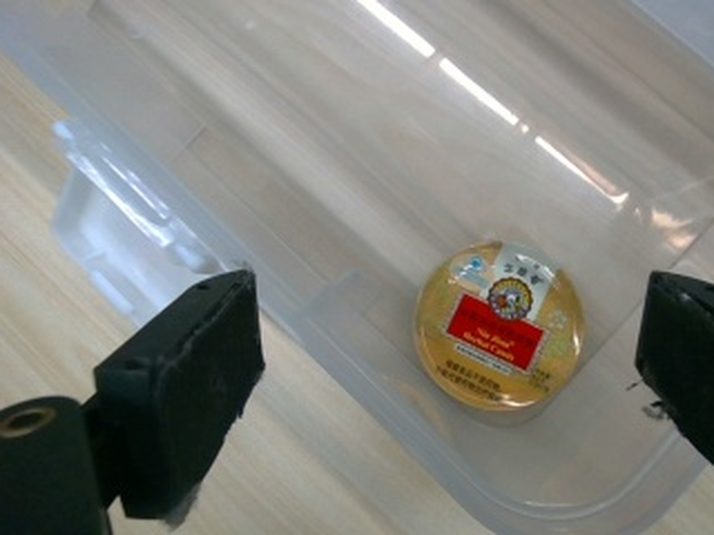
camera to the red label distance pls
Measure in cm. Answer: 19.5
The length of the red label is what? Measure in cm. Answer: 3.5
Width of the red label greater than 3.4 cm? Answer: No.
